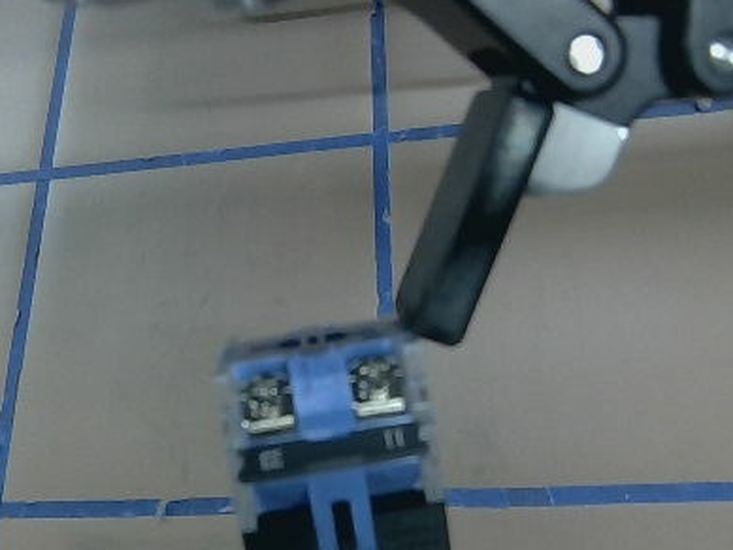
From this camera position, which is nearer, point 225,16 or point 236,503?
point 236,503

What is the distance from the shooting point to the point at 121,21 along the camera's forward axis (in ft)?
1.945

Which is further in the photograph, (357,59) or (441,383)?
(357,59)

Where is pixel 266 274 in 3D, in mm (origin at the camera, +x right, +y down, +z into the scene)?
(-59, 0, 514)

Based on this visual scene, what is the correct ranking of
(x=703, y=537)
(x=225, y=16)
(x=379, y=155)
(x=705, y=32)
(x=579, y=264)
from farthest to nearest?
(x=225, y=16) → (x=379, y=155) → (x=579, y=264) → (x=703, y=537) → (x=705, y=32)

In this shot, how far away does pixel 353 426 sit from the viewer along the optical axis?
0.415 ft

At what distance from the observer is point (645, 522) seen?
44.7 cm

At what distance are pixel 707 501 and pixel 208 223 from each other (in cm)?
31.3

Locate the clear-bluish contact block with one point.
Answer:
(336,420)

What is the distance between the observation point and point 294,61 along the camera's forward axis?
22.21 inches

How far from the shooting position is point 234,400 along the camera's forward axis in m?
0.126

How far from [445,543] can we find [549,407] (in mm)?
356

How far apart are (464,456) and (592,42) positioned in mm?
366

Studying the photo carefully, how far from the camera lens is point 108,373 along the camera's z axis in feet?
1.651

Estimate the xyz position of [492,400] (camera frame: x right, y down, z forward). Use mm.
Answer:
(67, 67, 477)

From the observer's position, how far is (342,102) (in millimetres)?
550

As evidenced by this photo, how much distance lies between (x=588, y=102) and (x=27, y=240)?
0.484 metres

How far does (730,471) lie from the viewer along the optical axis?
1.483ft
